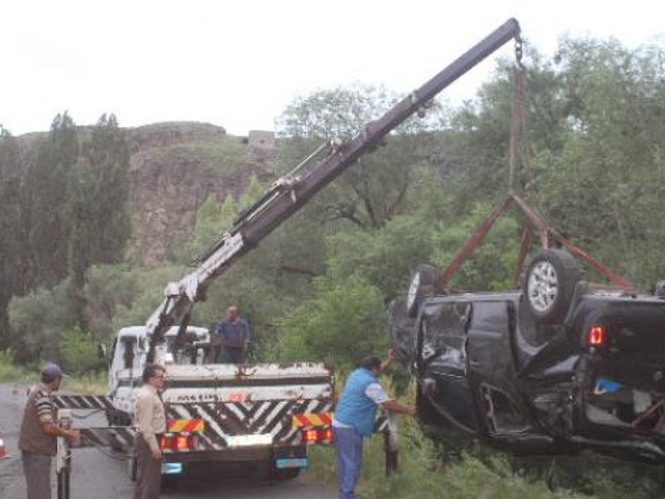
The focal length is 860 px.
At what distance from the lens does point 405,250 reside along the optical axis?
22931mm

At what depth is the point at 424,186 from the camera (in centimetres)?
2732

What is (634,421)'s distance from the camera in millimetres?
6873

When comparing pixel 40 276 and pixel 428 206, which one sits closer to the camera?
pixel 428 206

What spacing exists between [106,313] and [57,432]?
126ft

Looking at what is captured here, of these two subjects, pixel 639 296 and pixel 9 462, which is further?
pixel 9 462

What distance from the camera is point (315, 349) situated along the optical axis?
17361 mm

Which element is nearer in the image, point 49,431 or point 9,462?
point 49,431

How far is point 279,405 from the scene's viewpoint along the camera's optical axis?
10.6 metres

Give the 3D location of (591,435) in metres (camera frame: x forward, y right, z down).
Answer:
(6.67, 2.01, 1.44)

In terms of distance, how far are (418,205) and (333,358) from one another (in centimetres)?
1163

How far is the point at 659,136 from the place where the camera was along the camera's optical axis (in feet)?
52.9

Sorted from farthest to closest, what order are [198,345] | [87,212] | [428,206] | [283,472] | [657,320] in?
[87,212] → [428,206] → [198,345] → [283,472] → [657,320]

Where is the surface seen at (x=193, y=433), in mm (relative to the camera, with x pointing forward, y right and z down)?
(10082, -1619, 2153)

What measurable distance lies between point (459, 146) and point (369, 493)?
19206mm

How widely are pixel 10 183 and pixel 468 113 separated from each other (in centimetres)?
3412

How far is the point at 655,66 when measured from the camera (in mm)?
18020

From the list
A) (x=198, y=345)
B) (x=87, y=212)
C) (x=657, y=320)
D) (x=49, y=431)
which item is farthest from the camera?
(x=87, y=212)

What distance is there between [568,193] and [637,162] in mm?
2406

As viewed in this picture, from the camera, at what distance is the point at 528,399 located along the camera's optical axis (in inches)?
278

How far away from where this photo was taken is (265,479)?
37.5 ft

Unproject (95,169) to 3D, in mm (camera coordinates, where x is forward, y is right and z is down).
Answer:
(48411, -13338, -4503)

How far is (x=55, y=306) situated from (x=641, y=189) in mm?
37861
